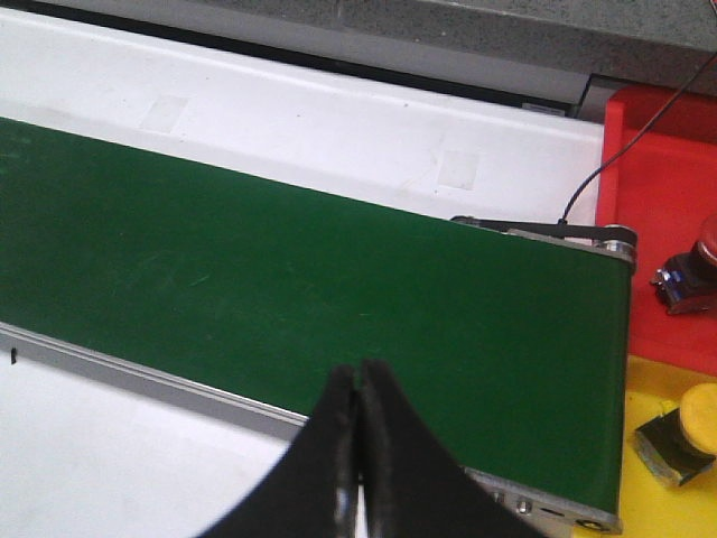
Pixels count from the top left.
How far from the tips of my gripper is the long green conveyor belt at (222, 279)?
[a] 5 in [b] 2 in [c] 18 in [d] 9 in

[d] 9 in

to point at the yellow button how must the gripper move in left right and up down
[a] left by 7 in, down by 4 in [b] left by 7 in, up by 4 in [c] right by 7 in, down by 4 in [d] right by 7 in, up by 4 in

[c] right by 7 in, down by 4 in

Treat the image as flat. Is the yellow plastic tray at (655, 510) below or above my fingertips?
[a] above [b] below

[b] below

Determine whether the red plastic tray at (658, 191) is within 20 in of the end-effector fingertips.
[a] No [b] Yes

[b] Yes

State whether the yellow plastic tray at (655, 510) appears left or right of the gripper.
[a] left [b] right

[b] right

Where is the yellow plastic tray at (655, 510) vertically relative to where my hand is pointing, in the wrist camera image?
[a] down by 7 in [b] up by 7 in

[a] down by 7 in

